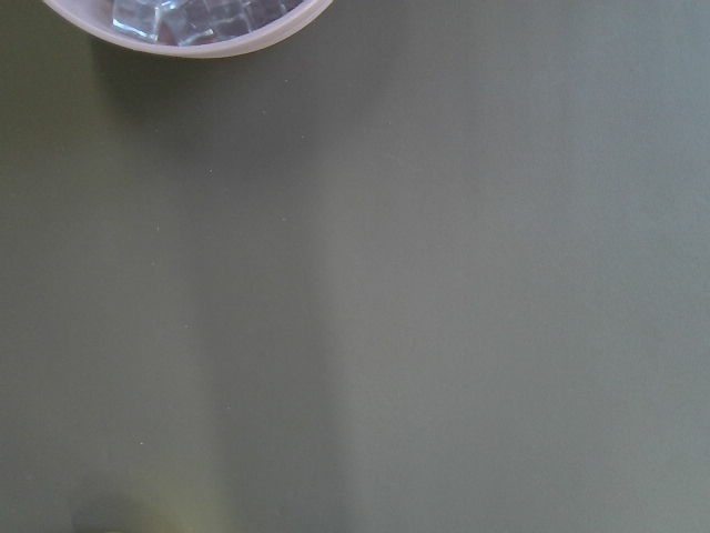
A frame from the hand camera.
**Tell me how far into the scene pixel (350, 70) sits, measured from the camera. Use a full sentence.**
Relative to the camera, pixel (350, 70) sits at a depth of 0.274 metres.

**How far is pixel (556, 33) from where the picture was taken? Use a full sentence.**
From where the picture was taken, pixel (556, 33) is about 0.263 metres away.

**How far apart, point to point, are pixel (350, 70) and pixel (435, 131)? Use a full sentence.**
As the crow flies, pixel (350, 70) to pixel (435, 131) is 0.056 metres.

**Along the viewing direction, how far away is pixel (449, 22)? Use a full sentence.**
Looking through the camera, pixel (449, 22) is about 0.266 metres away.

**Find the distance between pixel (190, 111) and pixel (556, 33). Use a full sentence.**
The 3D distance between pixel (190, 111) and pixel (556, 33) comes to 0.198 metres.

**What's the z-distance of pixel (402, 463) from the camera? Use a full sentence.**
The image puts pixel (402, 463) at a depth of 0.300 metres.

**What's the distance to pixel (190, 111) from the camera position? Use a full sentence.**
The z-distance from the camera to pixel (190, 111) is 0.284 metres.

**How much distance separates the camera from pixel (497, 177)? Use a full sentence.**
From the viewpoint of this photo, pixel (497, 177) is 0.275 metres away.

